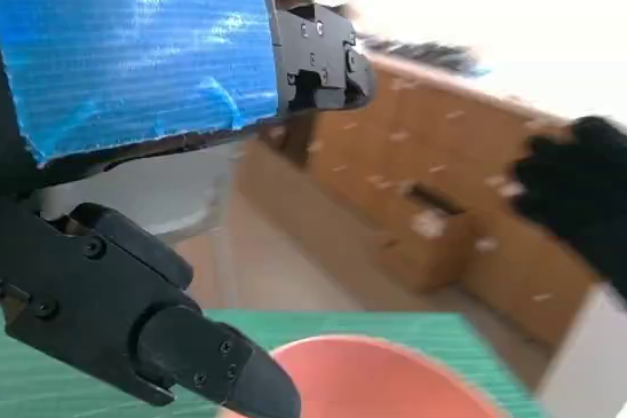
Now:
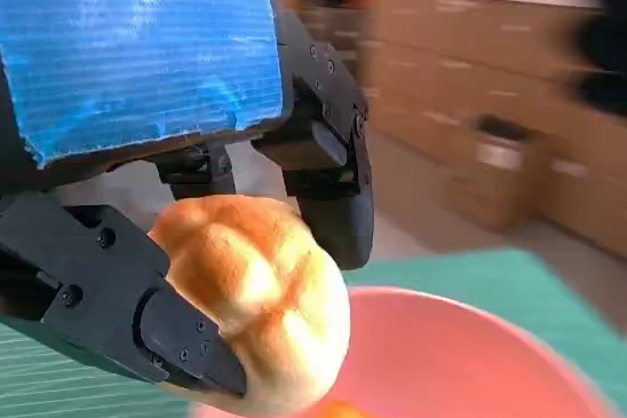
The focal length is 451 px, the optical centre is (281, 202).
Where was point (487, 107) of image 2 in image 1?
[424, 179]
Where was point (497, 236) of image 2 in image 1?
[420, 299]
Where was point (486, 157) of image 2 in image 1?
[418, 225]
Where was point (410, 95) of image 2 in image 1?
[356, 157]
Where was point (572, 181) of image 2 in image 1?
[490, 257]
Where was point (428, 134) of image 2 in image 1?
[368, 195]
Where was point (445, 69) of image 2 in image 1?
[391, 139]
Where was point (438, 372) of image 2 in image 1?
[396, 413]
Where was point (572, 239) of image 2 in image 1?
[485, 310]
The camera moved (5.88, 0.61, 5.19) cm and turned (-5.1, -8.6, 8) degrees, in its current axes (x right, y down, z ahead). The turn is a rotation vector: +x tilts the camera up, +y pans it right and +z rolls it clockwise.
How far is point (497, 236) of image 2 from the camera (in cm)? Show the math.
Match in image 1: (420, 299)
Lens distortion: small
Corrected for the turn = (420, 299) rotated by (5.1, 8.6, -8) degrees = (506, 236)
Parallax in x = 506 - 497 = 9 px, too small to triangulate
Estimated depth ≈ 176.4 cm
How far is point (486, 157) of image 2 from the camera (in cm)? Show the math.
Match in image 1: (418, 225)
Lens distortion: small
Corrected for the turn = (418, 225) rotated by (5.1, 8.6, -8) degrees = (495, 160)
Parallax in x = 495 - 486 = 9 px, too small to triangulate
Estimated depth ≈ 173.6 cm
